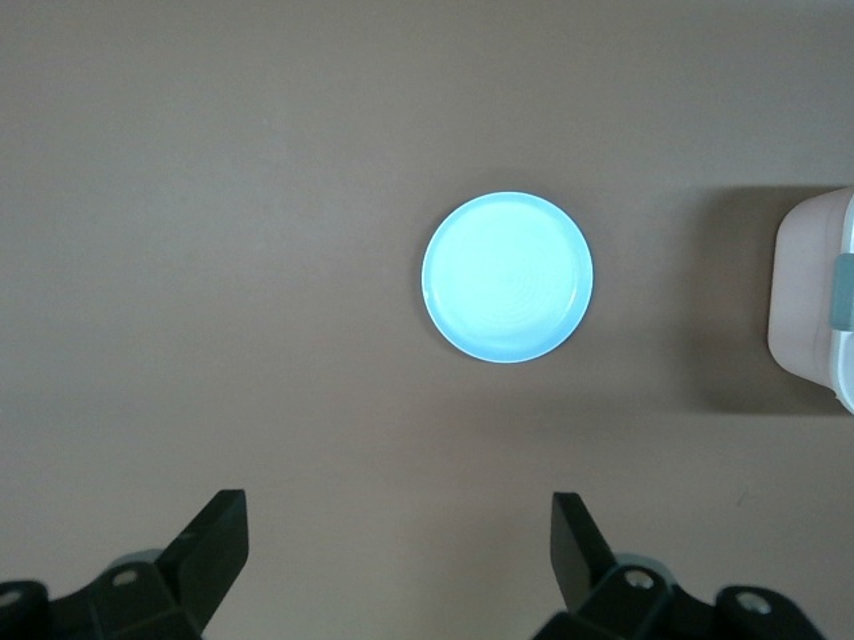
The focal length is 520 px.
Where does the light blue plate near (x=509, y=263) sit laterally compared with the fingertips? right by 96 mm
320 mm forward along the gripper axis — would that still leave it short of the light blue plate near (x=509, y=263)? yes
